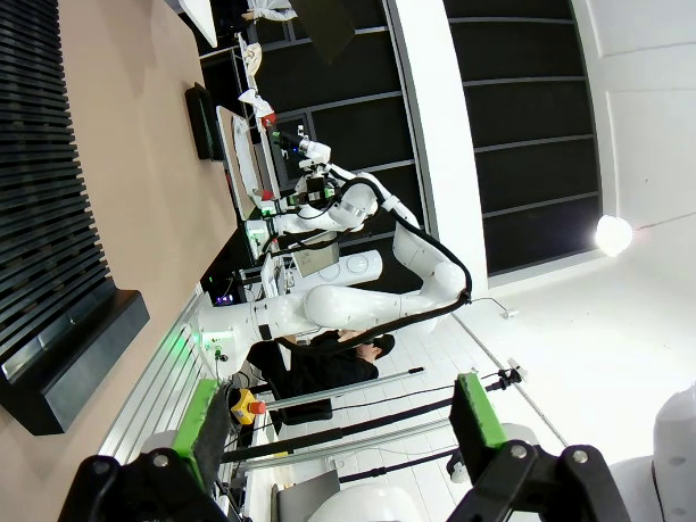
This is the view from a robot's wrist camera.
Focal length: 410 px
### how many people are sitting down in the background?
just one

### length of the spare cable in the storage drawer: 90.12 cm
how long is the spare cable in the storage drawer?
the spare cable is 90.12 cm long.

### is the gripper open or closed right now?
it's open, with a wide gap between its two fingers.

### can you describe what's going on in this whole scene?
the view is turned sideways and shows a lab-like room with a big white robot arm with black cabling mounted beside a tan tabletop. a black slatted object sits on the table, and a person in dark clothes and a cap is sitting behind the arm. two black gripper fingers with green pads show up close to the camera, and there are dark window panels and white walls further back.

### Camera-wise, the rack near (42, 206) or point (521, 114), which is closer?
the rack near (42, 206)

